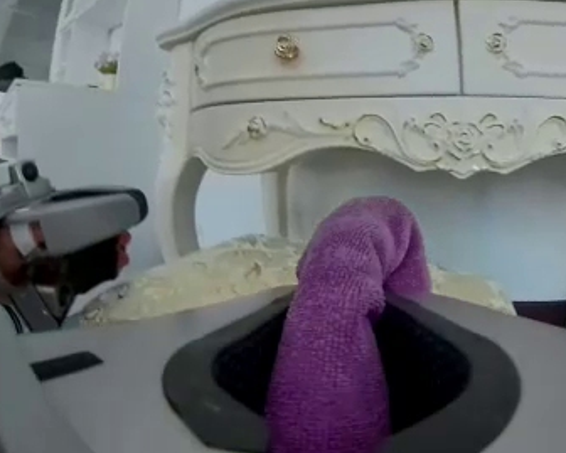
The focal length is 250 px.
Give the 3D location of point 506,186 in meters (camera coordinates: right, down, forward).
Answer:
(0.579, -0.077, 0.505)

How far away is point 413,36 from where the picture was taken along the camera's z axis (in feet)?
0.672

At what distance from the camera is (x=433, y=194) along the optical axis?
61.6 cm

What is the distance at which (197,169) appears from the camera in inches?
17.95

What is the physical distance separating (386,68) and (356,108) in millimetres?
60

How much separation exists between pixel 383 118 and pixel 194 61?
0.305m

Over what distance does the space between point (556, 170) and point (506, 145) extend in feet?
1.727

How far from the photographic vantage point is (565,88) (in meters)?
0.134

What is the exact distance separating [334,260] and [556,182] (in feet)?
2.528

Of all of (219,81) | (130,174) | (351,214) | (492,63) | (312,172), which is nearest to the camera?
(351,214)

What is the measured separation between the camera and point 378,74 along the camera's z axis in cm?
23.7

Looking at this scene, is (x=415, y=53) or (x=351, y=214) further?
(x=415, y=53)

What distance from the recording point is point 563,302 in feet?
1.585

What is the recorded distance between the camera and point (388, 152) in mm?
257

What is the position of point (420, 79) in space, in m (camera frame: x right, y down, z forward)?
(0.147, -0.157, 0.218)

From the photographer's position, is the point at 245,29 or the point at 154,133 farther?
the point at 154,133

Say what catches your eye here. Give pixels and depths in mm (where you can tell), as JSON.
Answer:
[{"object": "cloth", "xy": [334, 399]}, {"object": "seat", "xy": [204, 275], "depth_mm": 257}]

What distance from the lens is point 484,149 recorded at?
0.660ft
